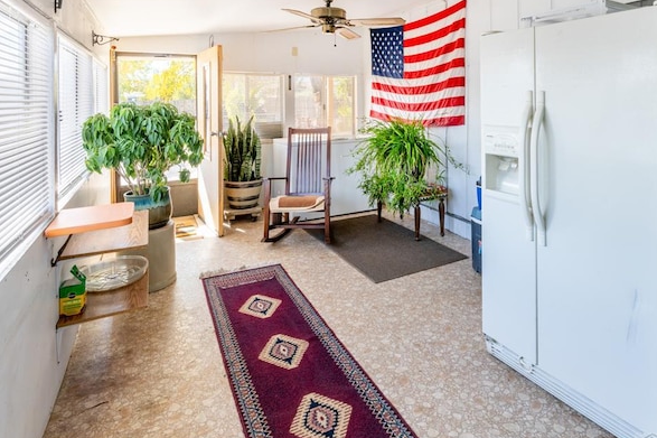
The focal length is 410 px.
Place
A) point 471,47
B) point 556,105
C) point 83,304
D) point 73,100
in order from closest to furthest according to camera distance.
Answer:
point 556,105 → point 83,304 → point 73,100 → point 471,47

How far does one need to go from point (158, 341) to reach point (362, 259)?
194 cm

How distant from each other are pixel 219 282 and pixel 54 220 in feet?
4.83

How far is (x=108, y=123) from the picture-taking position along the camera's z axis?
112 inches

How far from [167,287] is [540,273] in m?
2.59

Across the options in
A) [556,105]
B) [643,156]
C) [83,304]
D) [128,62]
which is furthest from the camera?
[128,62]

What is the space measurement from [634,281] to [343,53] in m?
5.13

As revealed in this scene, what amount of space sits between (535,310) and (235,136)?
3.93 metres

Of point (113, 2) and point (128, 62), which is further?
point (128, 62)

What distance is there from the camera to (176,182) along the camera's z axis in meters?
5.39

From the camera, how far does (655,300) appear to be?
4.91ft

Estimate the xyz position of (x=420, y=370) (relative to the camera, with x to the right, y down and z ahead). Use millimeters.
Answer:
(479, 790, 2165)

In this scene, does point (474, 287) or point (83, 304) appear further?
point (474, 287)

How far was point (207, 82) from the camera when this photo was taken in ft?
15.2

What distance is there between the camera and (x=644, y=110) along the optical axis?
1.47m

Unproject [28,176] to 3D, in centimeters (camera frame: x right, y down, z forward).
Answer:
(-134, -19, 182)

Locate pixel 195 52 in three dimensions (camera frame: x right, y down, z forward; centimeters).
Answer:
(-164, -206, 509)

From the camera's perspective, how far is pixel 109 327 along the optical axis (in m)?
2.61

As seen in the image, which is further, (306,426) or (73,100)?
(73,100)

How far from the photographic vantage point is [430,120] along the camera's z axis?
15.4ft

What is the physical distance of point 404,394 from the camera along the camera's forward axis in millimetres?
1975

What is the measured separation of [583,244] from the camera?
1.73 m

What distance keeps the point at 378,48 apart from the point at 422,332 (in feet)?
13.2
